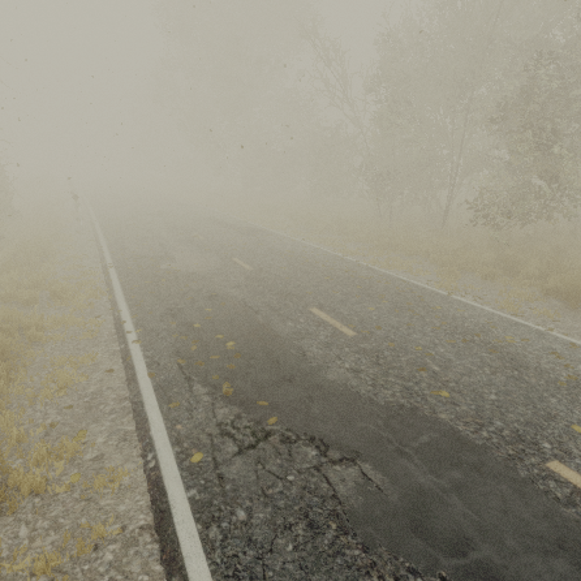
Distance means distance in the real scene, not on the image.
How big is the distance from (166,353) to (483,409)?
4.72 meters

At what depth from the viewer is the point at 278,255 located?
1349 centimetres

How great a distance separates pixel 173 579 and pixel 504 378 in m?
5.06

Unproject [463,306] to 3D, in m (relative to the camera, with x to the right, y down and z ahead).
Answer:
(3.67, 0.35, 9.41)

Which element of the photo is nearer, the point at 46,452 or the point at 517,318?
the point at 46,452

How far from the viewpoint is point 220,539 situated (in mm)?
3583

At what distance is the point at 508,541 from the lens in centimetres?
365

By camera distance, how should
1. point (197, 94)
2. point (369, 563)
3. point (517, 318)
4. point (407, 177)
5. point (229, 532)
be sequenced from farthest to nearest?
point (197, 94) > point (407, 177) > point (517, 318) > point (229, 532) > point (369, 563)

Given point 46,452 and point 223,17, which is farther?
point 223,17

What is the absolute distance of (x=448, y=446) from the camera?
476 centimetres

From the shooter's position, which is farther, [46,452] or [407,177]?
[407,177]

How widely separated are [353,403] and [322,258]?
327 inches

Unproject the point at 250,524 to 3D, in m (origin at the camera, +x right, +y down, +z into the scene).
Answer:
(-0.37, 2.09, 3.73)

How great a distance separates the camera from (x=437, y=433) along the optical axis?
16.3 feet

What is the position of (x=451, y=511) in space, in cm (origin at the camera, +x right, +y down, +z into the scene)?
(141, 198, 392)

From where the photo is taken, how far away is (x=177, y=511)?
12.7 feet

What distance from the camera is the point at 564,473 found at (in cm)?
444

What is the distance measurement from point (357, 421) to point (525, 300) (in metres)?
7.26

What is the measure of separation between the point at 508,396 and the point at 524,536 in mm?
2362

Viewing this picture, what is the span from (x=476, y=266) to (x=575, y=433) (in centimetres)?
837

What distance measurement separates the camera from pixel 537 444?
4.85 m

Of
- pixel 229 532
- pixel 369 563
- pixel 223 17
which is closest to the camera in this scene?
pixel 369 563

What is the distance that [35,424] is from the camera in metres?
5.23
